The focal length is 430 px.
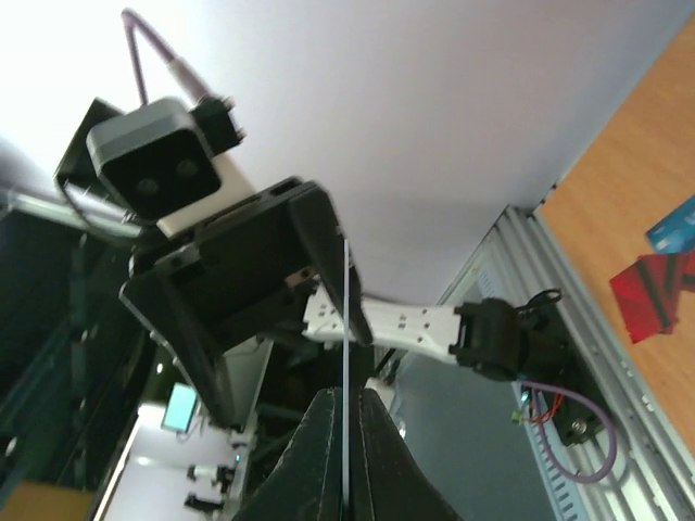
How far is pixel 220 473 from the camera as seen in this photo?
336.9 centimetres

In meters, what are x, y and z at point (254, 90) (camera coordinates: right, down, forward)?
(-0.132, -0.246, 0.626)

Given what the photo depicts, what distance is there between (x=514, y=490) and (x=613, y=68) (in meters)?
0.60

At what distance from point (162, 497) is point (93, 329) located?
1.67 metres

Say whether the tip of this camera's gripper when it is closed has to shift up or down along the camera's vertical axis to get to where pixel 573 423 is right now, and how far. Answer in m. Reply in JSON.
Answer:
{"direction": "down", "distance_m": 0.154}

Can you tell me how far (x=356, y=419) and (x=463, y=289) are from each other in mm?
787

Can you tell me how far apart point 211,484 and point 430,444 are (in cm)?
320.3

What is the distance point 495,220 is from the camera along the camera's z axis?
2.562 feet

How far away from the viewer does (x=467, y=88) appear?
0.63 m

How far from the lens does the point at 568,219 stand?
0.61 m

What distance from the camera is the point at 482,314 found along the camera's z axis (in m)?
0.49

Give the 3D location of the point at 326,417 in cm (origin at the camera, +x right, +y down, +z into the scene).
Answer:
(-0.3, 2.9, 7.7)

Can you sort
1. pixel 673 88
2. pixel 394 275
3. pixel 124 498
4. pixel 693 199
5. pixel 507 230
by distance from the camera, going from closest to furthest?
1. pixel 693 199
2. pixel 673 88
3. pixel 507 230
4. pixel 394 275
5. pixel 124 498

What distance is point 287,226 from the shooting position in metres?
0.22

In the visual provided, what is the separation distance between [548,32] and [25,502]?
161.69 inches

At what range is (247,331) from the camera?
0.24 meters

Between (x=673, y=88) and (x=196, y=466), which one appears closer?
(x=673, y=88)

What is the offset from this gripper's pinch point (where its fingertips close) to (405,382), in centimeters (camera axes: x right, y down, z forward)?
(13.7, 24.7, 86.2)

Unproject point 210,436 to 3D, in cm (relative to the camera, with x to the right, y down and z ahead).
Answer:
(-112.6, 150.6, 356.3)

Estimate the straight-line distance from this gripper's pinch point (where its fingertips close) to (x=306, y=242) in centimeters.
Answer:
11.5

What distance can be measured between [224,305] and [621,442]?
0.43m

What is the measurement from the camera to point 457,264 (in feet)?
2.78

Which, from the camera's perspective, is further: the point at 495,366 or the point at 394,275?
the point at 394,275

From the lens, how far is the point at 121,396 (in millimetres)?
4077

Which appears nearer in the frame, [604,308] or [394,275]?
[604,308]

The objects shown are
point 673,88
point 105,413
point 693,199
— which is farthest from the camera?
point 105,413

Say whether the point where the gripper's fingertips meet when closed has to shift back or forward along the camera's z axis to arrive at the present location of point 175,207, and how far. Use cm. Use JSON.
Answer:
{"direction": "forward", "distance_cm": 9.9}
